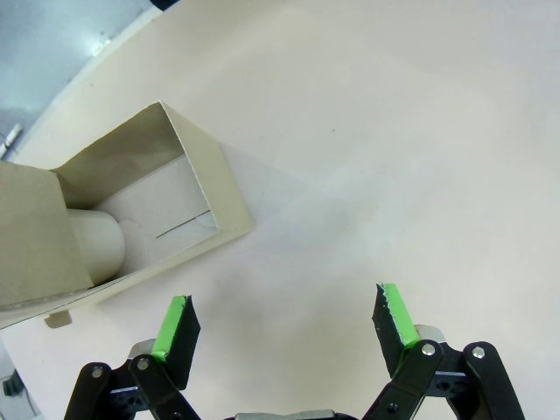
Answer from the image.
How much further from the lens than the spot at pixel (x=378, y=351) is the brown carrier at (x=131, y=219)? Use a full sentence.
The brown carrier at (x=131, y=219) is more remote from the camera than the spot at pixel (x=378, y=351) by 3.6 cm.
Report the depth value at the spot at pixel (x=190, y=66). Use a full sentence.
Seen from the camera, the spot at pixel (x=190, y=66) lies at a depth of 26.6 cm.
If you stretched a string from the spot at pixel (x=221, y=215) straight to the brown carrier at (x=131, y=219), how long would it be? Use a full sentence.
Taking depth into account, the spot at pixel (x=221, y=215) and the brown carrier at (x=131, y=219) are 13.6 cm apart.
Please tell me the depth of the spot at pixel (x=157, y=363) as seen from the camera. Use a full sentence.
Relative to the camera, the spot at pixel (x=157, y=363) sits at a depth of 9.0 cm.
how much further is the spot at pixel (x=375, y=343) than the spot at pixel (x=221, y=215) from the cam
Use a full sentence.
The spot at pixel (x=375, y=343) is more remote from the camera than the spot at pixel (x=221, y=215) by 5.7 cm.
